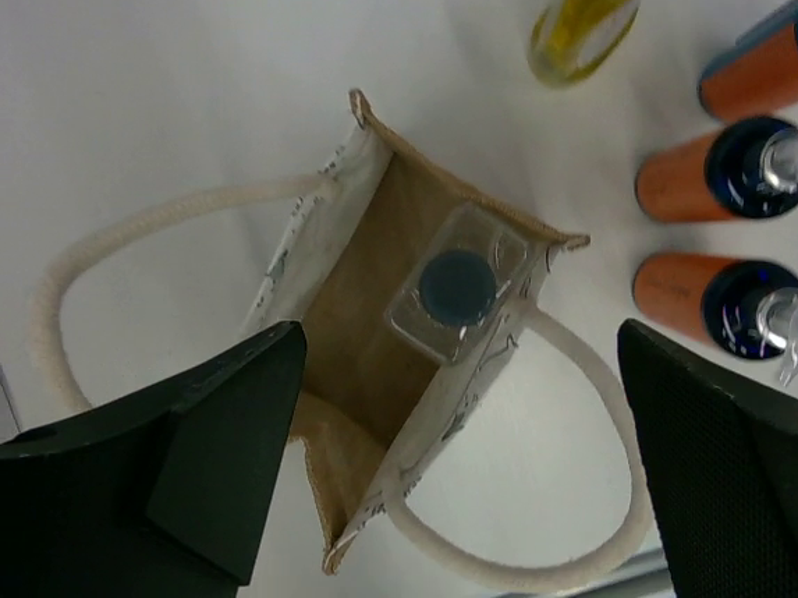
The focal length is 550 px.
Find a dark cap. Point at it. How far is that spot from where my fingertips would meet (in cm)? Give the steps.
Where the fingertips would meet: pixel (456, 334), depth ≈ 14.9 cm
Dark cap: pixel (453, 287), depth ≈ 24.3 cm
Forward = object depth − fingertip depth = 24.3 − 14.9 = 9.4 cm
Right of the fingertips ≈ -0.1 cm
Down from the fingertips ≈ -0.9 cm
Straight-line distance = √(forward² + right² + down²) = √(9.4² + (-0.1)² + (-0.9)²) = 9.4 cm
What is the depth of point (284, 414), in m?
0.135
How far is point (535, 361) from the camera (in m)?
0.425
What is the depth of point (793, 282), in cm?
27.5
